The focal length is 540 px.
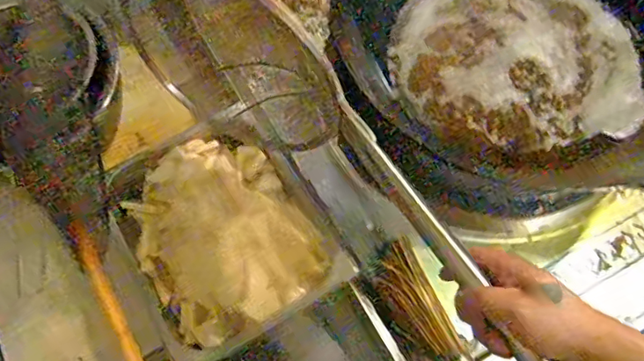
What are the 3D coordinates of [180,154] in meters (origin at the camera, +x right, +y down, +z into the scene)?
(-0.211, -0.039, 0.793)

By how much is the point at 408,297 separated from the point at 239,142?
1.133 feet

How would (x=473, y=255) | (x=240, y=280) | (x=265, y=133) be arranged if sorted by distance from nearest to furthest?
(x=473, y=255)
(x=240, y=280)
(x=265, y=133)

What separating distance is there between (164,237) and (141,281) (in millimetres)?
68

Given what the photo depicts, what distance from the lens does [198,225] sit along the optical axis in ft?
2.428

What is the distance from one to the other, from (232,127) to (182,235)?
187mm

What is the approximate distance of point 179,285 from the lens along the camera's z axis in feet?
2.432

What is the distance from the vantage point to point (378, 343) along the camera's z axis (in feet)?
2.394

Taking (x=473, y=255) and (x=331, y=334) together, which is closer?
(x=473, y=255)

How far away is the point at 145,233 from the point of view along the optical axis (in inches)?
29.76

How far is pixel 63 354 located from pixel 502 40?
0.826 m

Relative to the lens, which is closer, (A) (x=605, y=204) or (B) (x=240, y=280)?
(B) (x=240, y=280)

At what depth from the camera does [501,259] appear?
0.453 m

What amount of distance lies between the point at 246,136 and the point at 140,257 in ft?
0.779

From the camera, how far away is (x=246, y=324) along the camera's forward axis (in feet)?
2.413

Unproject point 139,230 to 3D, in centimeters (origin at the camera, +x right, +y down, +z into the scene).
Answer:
(-26.8, 7.4, 77.6)

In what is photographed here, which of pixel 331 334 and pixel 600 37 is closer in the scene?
pixel 331 334

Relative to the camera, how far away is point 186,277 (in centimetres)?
73.9

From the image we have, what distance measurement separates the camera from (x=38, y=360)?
77.0 cm

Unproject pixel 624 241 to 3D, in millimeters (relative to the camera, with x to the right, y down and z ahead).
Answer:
(468, 95, 841)

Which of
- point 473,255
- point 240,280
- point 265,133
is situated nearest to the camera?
point 473,255

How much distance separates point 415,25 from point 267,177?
1.120 ft

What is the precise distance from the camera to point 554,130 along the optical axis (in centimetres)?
77.1
